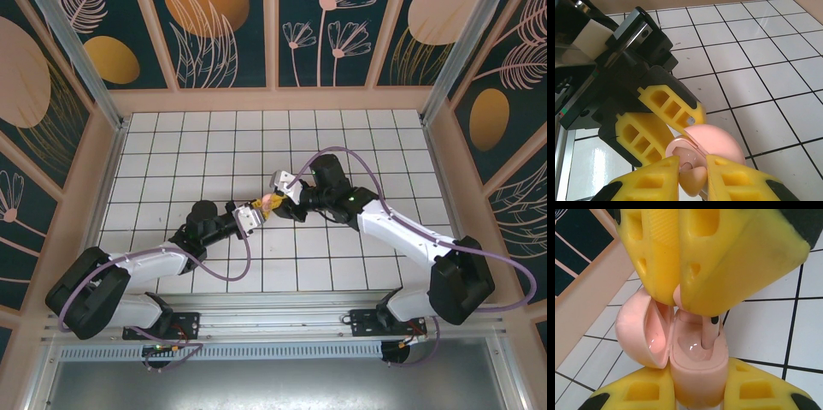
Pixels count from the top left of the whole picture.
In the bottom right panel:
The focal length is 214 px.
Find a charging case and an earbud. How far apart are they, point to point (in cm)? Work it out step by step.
Charging case: pixel (697, 370), depth: about 6.5 cm
Earbud: pixel (709, 336), depth: about 7.4 cm
Offset across the image: about 0.9 cm
Depth offset = 7.4 - 6.5 = 0.9 cm
Total distance = sqrt(offset across the image^2 + depth offset^2) = sqrt(0.9^2 + 0.9^2) = 1.3 cm
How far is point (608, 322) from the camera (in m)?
0.529
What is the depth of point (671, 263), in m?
0.078
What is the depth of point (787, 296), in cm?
30.1
